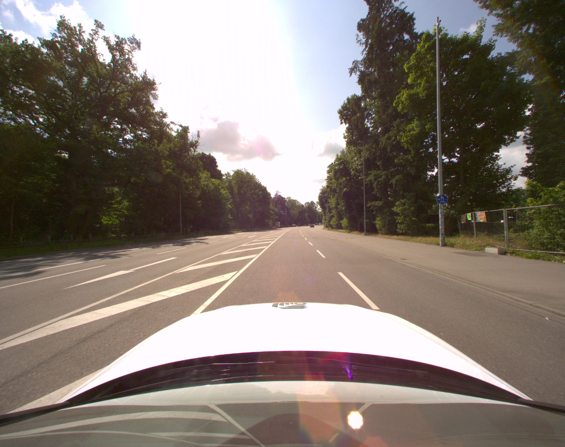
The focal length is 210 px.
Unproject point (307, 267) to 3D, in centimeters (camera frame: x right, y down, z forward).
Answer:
(74, 158, 743)

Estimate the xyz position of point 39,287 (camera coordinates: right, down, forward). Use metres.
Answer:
(-6.17, 1.60, 5.29)

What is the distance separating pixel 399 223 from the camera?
22850mm

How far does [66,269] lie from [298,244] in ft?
40.4

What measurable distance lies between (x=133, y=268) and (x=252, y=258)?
4425mm

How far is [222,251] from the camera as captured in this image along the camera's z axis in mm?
12213

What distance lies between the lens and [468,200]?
16571mm

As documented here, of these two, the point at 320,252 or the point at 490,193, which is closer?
the point at 320,252

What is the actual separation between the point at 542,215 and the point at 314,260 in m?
9.03

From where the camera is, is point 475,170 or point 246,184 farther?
point 246,184

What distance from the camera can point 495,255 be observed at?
9.13 m

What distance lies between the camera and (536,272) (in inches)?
242

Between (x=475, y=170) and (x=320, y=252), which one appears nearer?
(x=320, y=252)

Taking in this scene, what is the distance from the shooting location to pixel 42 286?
5269mm

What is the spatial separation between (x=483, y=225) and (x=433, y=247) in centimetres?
726

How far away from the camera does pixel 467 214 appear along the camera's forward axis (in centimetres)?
1411

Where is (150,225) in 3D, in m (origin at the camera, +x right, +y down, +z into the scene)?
(-21.75, 0.49, 33.70)

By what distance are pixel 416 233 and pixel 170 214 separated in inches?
1812

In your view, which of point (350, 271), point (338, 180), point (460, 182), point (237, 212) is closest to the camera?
point (350, 271)

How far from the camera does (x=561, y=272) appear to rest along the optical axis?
19.8 ft

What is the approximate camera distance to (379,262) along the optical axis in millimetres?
8407

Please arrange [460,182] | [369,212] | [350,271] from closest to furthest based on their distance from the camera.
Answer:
1. [350,271]
2. [460,182]
3. [369,212]

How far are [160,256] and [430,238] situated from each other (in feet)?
59.4
